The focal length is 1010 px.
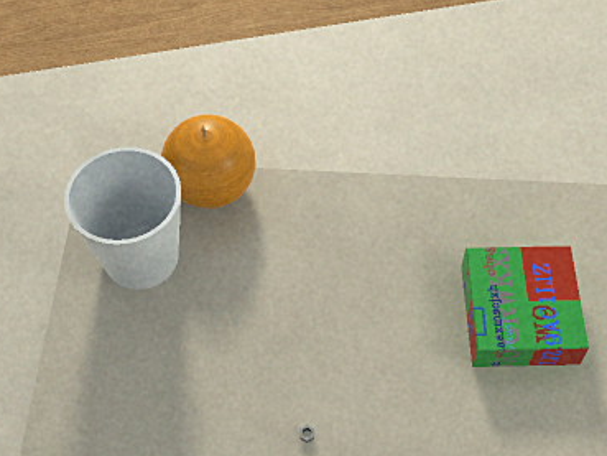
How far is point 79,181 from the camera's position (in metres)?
0.681

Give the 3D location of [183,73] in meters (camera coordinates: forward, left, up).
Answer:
(0.833, 0.099, 0.128)

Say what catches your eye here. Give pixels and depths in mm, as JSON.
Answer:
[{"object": "box", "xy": [523, 307], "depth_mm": 682}, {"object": "cup", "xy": [127, 209], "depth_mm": 731}]

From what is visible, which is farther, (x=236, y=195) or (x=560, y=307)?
(x=236, y=195)

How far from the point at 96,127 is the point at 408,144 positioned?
24.9cm

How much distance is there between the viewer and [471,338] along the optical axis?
691 millimetres

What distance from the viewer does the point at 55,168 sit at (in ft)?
2.572

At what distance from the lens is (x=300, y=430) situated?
66.3 cm

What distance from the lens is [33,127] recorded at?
80.5 cm

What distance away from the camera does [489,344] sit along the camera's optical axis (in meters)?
0.668

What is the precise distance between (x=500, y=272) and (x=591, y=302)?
7.4cm

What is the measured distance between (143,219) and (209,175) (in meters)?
0.067

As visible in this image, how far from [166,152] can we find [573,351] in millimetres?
315

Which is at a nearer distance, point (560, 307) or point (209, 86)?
point (560, 307)

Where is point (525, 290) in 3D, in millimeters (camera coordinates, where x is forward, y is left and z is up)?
(689, -152, -43)

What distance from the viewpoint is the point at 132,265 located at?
0.683 metres

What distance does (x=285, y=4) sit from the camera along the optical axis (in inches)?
72.80
